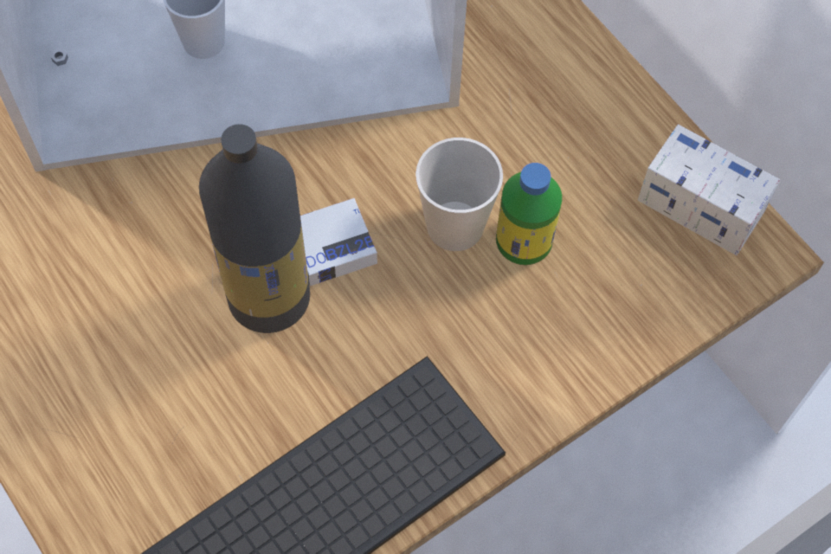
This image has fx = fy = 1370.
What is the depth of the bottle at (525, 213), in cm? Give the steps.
Real span ≈ 6.0 cm
Edges: (499, 208), (557, 219)
Span in pixels = √((557 - 499)² + (219 - 208)²) = 59 px
Depth = focal length · real span / span in pixels = 1370 · 6.0 / 59 = 139.3 cm
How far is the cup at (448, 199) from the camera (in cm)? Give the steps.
Real span ≈ 11.9 cm
Edges: (433, 241), (472, 140)
Span in pixels = √((472 - 433)² + (241 - 140)²) = 108 px
Depth = focal length · real span / span in pixels = 1370 · 11.9 / 108 = 151.0 cm
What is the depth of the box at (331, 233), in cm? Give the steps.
Real span ≈ 7.5 cm
Edges: (323, 209), (345, 273)
Span in pixels = √((345 - 323)² + (273 - 209)²) = 68 px
Depth = focal length · real span / span in pixels = 1370 · 7.5 / 68 = 151.1 cm
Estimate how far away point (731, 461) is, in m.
2.275
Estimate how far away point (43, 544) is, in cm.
132.7
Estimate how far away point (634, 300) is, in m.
1.452
